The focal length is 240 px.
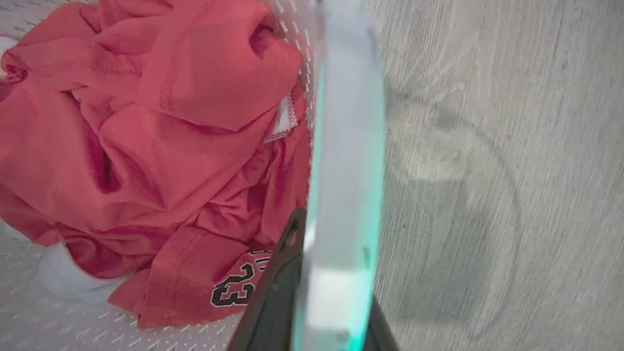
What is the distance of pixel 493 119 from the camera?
18.5 cm

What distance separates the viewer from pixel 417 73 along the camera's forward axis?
185 mm

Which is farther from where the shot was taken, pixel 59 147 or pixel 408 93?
pixel 408 93

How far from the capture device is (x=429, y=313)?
0.698ft

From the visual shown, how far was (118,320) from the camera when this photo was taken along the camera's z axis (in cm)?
15.1

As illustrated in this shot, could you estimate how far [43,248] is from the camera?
6.24 inches

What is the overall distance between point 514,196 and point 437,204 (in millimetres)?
63

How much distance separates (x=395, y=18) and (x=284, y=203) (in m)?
0.16

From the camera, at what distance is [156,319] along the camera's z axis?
0.14 meters

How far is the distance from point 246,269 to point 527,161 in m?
0.23

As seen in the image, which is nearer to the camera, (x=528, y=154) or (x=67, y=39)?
(x=67, y=39)

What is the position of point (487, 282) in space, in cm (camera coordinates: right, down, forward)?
(15.6, 9.5, 20.5)

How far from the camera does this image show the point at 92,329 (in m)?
0.14

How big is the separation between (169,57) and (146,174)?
0.223 feet

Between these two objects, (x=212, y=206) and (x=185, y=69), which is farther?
(x=212, y=206)

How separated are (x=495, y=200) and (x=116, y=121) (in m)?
0.27

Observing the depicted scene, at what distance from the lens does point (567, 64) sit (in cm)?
17.4

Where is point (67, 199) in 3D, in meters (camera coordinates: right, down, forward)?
(-0.142, 0.015, 0.137)

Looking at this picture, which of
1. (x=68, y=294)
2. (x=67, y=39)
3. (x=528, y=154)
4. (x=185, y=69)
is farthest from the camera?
(x=528, y=154)

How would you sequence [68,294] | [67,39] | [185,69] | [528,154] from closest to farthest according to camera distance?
[185,69], [67,39], [68,294], [528,154]

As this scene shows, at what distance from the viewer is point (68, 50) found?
0.12 metres

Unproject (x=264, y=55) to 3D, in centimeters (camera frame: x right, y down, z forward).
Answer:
(-2.0, -5.3, 10.8)

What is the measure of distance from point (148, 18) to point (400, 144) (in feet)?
0.59
